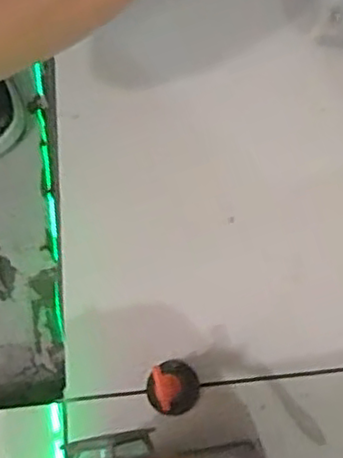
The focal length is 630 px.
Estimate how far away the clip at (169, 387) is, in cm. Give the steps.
Edges: (172, 359), (172, 416)
Actual span: about 3.5 cm
Apparent span = 416 - 359 = 57 px
Depth = focal length * actual span / apparent span = 630 * 3.5 / 57 = 38.7 cm
